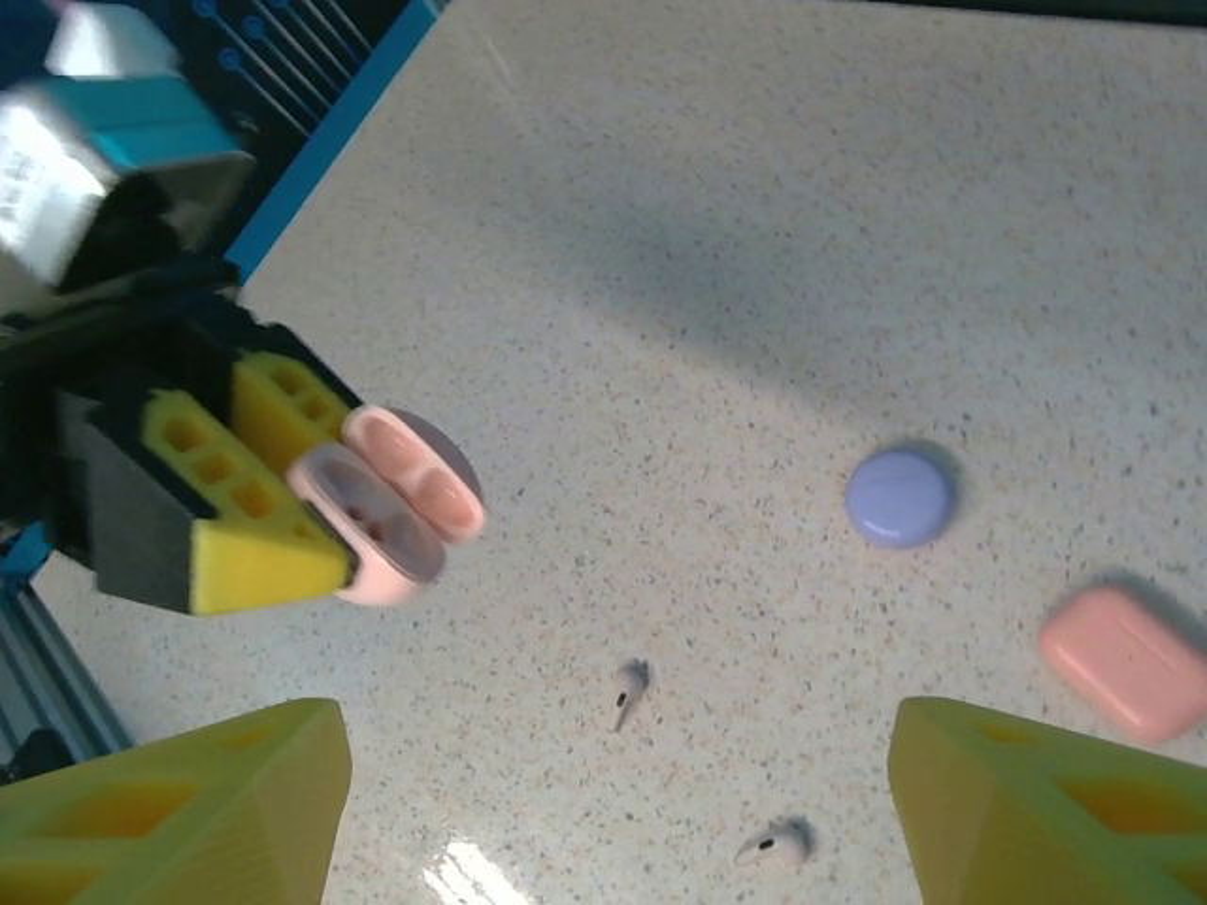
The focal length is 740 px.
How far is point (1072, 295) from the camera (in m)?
0.371
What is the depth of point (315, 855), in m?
0.085
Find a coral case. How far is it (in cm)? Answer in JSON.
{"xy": [1126, 660], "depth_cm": 29.0}
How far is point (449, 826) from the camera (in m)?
0.401
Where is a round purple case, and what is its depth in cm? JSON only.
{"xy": [900, 494], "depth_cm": 35.0}
